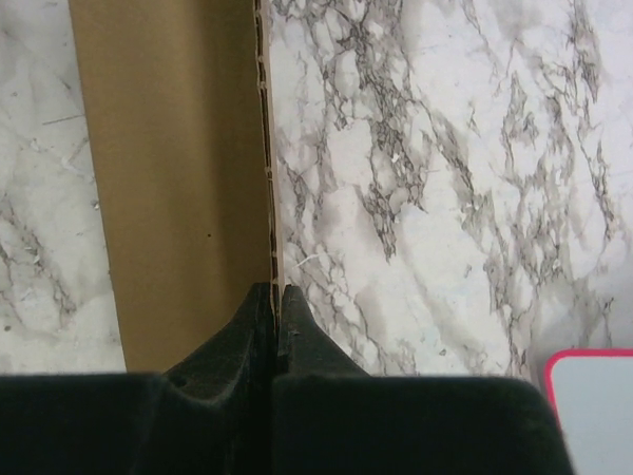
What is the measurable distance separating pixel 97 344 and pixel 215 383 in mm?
314

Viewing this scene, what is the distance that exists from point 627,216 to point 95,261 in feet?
1.703

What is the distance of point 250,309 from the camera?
115 mm

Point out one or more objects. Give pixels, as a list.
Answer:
- brown panel (174, 137)

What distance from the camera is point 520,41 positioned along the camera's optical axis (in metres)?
0.443

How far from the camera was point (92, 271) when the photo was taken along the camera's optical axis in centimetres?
33.7

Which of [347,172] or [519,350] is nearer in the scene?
[347,172]

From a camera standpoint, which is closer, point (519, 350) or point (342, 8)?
point (342, 8)

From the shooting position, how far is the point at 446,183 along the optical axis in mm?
425

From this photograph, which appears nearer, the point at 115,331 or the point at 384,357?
the point at 115,331

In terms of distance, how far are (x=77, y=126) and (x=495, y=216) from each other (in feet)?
1.214

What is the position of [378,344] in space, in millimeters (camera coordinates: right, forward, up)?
(54, 411, -95)

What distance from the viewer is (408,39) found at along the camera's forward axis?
407 mm

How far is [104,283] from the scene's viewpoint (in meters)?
0.340

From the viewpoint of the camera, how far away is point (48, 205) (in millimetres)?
326

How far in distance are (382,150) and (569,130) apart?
0.676 ft

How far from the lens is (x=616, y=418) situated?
41.9cm

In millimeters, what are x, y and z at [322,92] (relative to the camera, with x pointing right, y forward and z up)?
(4, 385, 122)
